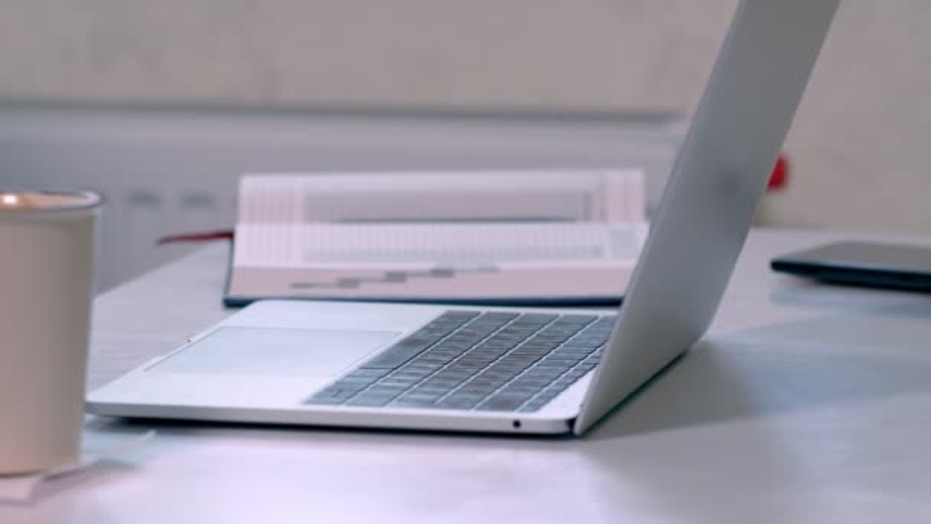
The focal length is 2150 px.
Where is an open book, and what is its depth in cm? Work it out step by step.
Location: (440, 238)
Opposite edges: (235, 244), (645, 235)
Span in the image = √((645 - 235)² + (244 - 235)²) = 410 px
Actual span ≈ 23.4 cm
Depth = focal length × actual span / span in the image = 2150 × 23.4 / 410 = 122.7 cm
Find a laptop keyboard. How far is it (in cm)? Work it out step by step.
Location: (478, 363)
Opposite edges: (310, 400), (607, 339)
Span in the image = √((607 - 310)² + (400 - 339)²) = 303 px
Actual span ≈ 12.9 cm
Depth = focal length × actual span / span in the image = 2150 × 12.9 / 303 = 91.5 cm
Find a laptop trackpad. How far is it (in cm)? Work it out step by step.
Location: (276, 353)
Opposite edges: (150, 368), (398, 334)
Span in the image = √((398 - 150)² + (368 - 334)²) = 250 px
Actual span ≈ 10.9 cm
Depth = focal length × actual span / span in the image = 2150 × 10.9 / 250 = 93.7 cm
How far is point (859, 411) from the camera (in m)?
0.881
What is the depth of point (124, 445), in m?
0.811
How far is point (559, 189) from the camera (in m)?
1.263
